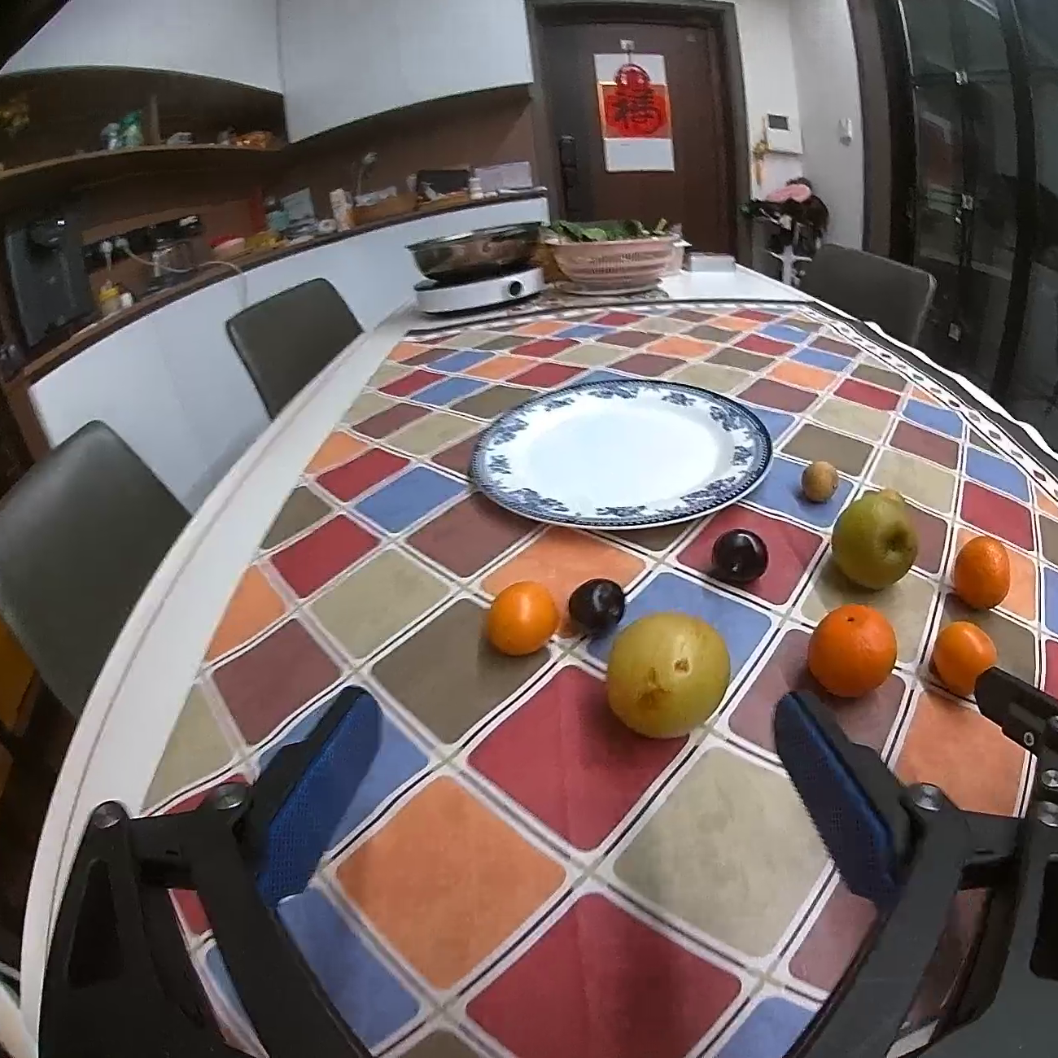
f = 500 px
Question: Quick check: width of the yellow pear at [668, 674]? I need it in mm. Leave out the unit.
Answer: 46

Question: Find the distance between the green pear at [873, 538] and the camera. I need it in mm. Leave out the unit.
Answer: 218

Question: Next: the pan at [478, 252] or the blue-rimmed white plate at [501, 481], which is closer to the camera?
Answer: blue-rimmed white plate

